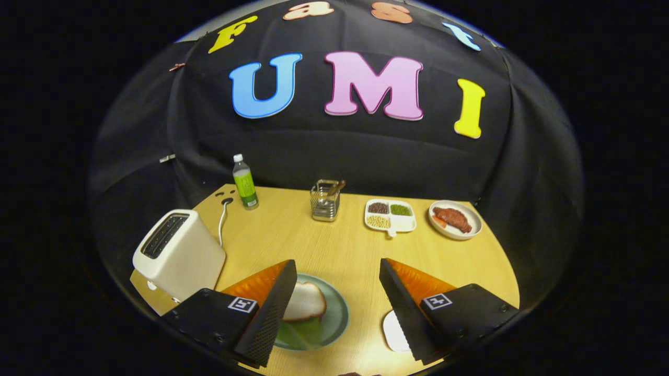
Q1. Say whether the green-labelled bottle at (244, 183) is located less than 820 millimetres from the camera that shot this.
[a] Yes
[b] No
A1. a

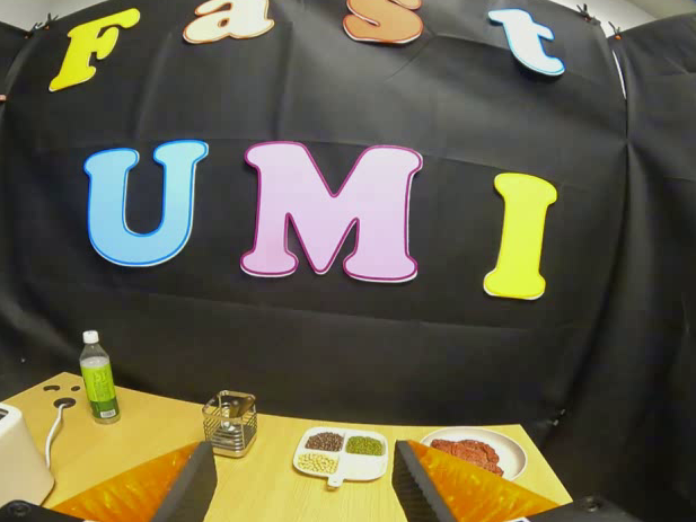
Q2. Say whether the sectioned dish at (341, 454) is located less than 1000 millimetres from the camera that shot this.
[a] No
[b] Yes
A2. b

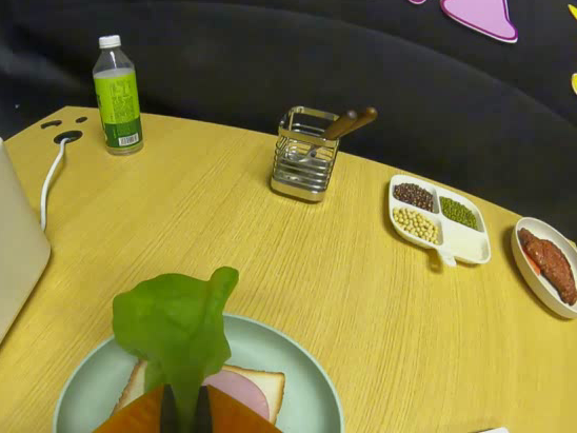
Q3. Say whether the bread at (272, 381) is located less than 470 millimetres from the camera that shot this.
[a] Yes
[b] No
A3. a

